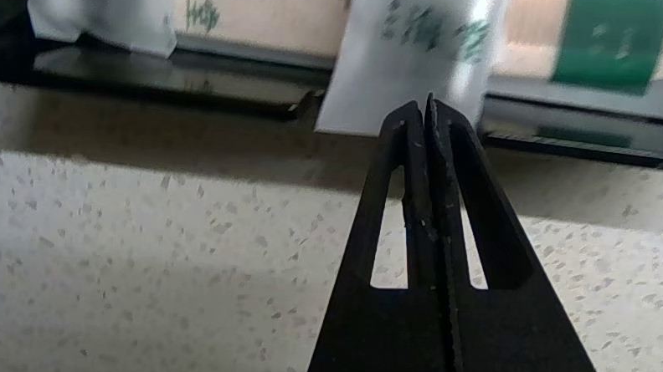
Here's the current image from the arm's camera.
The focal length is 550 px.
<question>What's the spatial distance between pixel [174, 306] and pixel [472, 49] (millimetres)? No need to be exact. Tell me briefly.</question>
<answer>About 149 mm, straight-line.</answer>
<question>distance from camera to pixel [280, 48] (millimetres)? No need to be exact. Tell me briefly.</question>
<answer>That's 153 mm.</answer>
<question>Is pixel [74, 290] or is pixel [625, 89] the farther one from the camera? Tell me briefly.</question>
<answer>Pixel [74, 290] is deeper.</answer>
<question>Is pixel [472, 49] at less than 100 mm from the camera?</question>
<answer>no</answer>
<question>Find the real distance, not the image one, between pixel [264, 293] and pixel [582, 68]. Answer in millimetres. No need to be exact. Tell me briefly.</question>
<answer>My estimate is 137 mm.</answer>
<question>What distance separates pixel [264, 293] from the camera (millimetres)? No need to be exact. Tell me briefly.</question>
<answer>It's 211 mm away.</answer>
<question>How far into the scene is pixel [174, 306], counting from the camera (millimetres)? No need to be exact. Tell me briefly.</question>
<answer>Somewhere near 216 mm.</answer>
